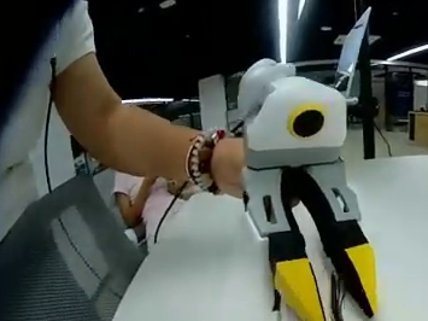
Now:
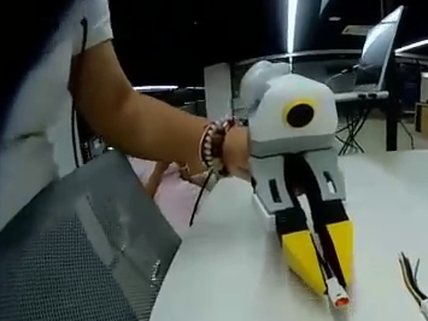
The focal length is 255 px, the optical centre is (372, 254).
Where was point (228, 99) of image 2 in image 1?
[223, 112]
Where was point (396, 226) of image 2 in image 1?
hidden
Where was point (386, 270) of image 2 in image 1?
hidden
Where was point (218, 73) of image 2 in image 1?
[213, 85]
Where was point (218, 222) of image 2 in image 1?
[179, 240]
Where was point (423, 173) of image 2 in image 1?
[391, 180]
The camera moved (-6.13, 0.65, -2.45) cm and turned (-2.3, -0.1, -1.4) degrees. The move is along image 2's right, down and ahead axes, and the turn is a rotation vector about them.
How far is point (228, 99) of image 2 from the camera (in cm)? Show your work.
Match in image 1: (223, 112)
Lens distortion: too large to triangulate
Depth ~ 445.6 cm
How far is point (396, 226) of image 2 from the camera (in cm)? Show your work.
Match in image 1: hidden, so can't triangulate
Depth ~ 29.9 cm
